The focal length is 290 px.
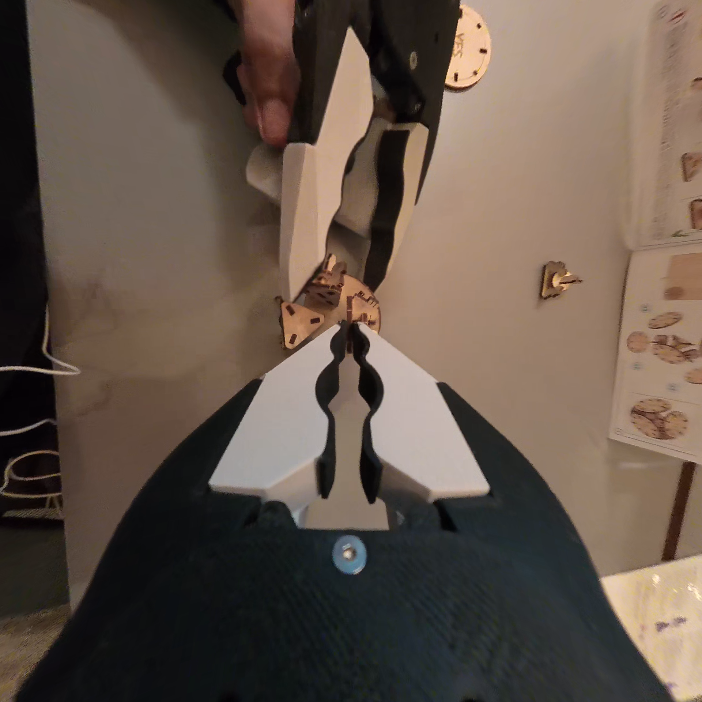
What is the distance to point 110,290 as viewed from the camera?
199mm

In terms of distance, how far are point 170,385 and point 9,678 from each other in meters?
1.406

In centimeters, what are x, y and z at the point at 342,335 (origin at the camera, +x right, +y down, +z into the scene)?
(-0.4, -0.7, 12.3)

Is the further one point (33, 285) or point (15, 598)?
point (15, 598)

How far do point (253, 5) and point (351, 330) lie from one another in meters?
0.134

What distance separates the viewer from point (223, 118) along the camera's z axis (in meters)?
0.197

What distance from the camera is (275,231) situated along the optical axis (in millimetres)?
213

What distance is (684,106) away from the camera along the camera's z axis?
222 millimetres

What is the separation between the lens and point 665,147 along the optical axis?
23.5 centimetres

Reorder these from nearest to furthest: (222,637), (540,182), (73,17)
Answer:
(222,637), (73,17), (540,182)

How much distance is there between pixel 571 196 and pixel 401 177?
0.186m

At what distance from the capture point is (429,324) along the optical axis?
0.802 feet

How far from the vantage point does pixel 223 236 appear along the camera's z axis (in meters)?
0.207

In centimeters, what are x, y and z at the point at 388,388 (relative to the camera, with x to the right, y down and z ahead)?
(1.2, 1.2, 9.2)

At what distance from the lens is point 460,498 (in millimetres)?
63

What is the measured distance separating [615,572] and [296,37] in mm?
520

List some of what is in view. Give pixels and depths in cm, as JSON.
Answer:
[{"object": "spare slotted disc", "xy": [469, 49], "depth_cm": 21.6}]

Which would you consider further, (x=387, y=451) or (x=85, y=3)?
(x=85, y=3)
